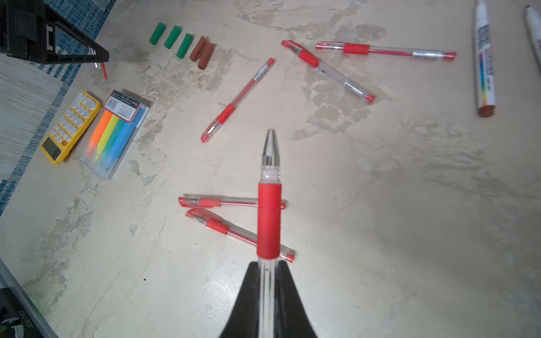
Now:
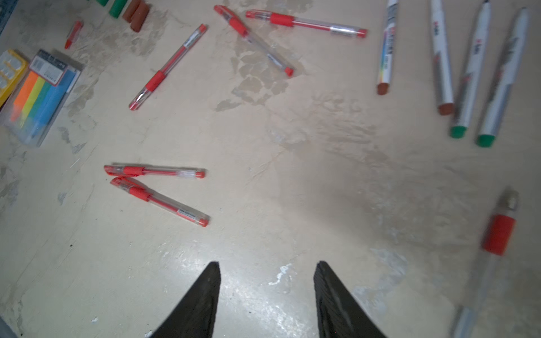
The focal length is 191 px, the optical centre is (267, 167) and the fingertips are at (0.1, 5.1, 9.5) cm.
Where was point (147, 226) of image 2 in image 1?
[225, 260]
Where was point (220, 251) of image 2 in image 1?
[311, 290]
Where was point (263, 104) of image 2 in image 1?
[343, 132]
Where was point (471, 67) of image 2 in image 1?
out of view
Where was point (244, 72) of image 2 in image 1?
[318, 101]
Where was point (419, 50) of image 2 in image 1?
[522, 69]
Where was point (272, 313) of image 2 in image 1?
out of view
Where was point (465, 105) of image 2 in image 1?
out of view
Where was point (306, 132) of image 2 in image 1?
[398, 159]
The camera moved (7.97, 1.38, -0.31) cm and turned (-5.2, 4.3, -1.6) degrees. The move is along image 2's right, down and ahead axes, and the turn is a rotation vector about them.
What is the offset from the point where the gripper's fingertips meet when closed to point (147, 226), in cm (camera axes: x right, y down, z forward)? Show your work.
Match in image 1: (225, 260)
Lens distortion: small
Corrected for the turn = (225, 260) rotated by (5.2, -4.3, 1.6) degrees = (209, 240)
Parallax in x = 209 - 147 = 62 px
Pixels from centre = 209 - 267 = -58 px
Depth = (focal length × move right - pixels from centre × move ahead) / parallax = (191 × 7.97 - (-58) × (-0.31)) / 62 = (1522.27 - 17.98) / 62 = 1504.29 / 62 = 24.3 cm
Right of the camera ≈ -15.4 cm
Down from the camera ≈ 7.0 cm
From the fingertips = (right, down, depth) - fingertips = (-15.4, 7.0, 24.3) - (0.1, 5.1, 9.5) = (-15.5, 1.9, 14.8) cm
Between the fingers? no
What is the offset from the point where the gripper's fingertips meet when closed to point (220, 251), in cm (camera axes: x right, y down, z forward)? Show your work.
Match in image 1: (311, 290)
Lens distortion: small
Corrected for the turn = (311, 290) rotated by (5.2, -4.3, 1.6) degrees = (291, 266)
Parallax in x = 291 - 220 = 71 px
Pixels from centre = 291 - 267 = 24 px
Depth = (focal length × move right - pixels from centre × move ahead) / parallax = (191 × 7.97 - 24 × (-0.31)) / 71 = (1522.27 - (-7.44)) / 71 = 1529.71 / 71 = 21.5 cm
Right of the camera ≈ -5.3 cm
Down from the camera ≈ 8.8 cm
From the fingertips = (right, down, depth) - fingertips = (-5.3, 8.8, 21.5) - (0.1, 5.1, 9.5) = (-5.4, 3.7, 12.0) cm
Between the fingers? no
